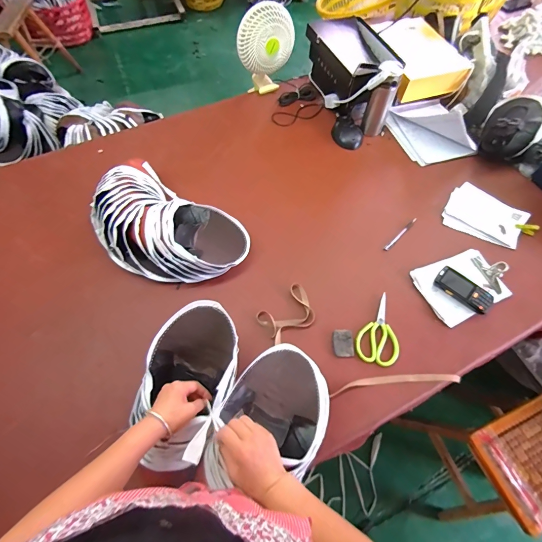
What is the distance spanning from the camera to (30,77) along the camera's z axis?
1421 mm

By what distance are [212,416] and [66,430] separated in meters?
0.38

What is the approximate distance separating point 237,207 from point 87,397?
0.66 meters

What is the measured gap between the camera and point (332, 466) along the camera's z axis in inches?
50.90

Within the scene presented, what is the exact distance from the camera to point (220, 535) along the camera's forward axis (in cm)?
25.3

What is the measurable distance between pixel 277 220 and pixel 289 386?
526mm

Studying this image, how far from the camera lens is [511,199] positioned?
40.01 inches

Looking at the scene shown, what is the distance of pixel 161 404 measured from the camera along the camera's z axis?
0.57 m

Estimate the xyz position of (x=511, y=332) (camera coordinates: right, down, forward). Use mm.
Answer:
(611, 156, 793)

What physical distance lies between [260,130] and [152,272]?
666 millimetres

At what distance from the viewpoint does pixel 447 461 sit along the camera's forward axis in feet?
3.59

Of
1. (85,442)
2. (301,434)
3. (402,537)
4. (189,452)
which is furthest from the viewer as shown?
(402,537)

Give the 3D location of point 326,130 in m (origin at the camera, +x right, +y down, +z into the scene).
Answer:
(0.209, -0.527, 1.174)

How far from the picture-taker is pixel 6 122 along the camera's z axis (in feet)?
4.26

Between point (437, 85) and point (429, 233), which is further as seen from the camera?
point (437, 85)

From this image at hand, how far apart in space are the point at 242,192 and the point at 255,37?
554 millimetres

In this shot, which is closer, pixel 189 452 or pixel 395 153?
pixel 189 452

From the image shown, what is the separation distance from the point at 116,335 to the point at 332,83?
3.734 feet

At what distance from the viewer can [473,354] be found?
30.41 inches

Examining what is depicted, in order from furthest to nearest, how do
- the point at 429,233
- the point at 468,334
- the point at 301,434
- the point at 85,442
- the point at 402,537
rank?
1. the point at 402,537
2. the point at 429,233
3. the point at 468,334
4. the point at 85,442
5. the point at 301,434

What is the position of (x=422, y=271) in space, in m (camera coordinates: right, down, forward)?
(0.426, 0.002, 0.875)

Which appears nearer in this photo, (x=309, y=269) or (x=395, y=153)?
(x=309, y=269)

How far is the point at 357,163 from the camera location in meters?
1.11
